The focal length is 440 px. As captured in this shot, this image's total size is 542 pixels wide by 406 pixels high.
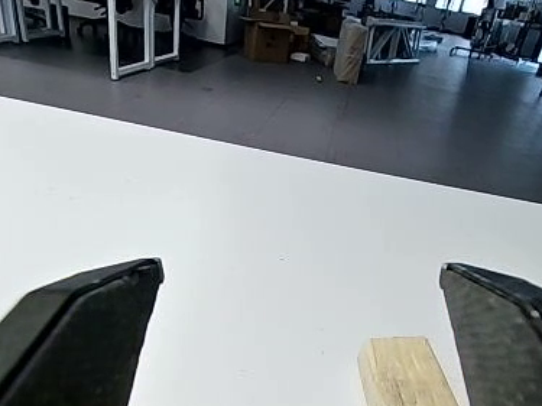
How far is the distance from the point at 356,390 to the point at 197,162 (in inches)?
11.66

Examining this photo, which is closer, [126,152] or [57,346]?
[57,346]

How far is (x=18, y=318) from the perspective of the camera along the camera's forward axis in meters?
0.066

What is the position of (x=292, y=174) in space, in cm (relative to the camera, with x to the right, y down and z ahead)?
(2.2, -2.9, 44.7)

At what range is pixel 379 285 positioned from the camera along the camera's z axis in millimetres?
290

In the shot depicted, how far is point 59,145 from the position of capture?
0.441m

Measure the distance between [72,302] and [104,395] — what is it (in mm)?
17

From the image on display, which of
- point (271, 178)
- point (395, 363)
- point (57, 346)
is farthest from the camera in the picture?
point (271, 178)

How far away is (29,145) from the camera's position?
0.432 m

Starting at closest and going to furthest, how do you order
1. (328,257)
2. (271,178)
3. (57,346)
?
(57,346) → (328,257) → (271,178)

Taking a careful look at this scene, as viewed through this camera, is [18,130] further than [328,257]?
Yes

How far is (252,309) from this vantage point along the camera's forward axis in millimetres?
253

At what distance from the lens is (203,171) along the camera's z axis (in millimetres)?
429

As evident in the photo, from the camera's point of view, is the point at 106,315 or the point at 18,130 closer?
the point at 106,315

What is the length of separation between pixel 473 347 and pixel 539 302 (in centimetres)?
2.1

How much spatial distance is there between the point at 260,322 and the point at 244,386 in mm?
46

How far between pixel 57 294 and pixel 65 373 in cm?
1.3

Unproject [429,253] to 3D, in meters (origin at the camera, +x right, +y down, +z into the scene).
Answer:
(0.127, 0.040, 0.337)

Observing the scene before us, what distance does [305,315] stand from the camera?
25.4 cm

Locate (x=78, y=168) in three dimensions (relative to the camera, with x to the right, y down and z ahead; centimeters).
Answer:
(-16.3, -2.8, 40.0)

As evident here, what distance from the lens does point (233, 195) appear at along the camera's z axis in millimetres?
388

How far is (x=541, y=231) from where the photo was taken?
0.396m

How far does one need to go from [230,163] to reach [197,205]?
3.89 inches
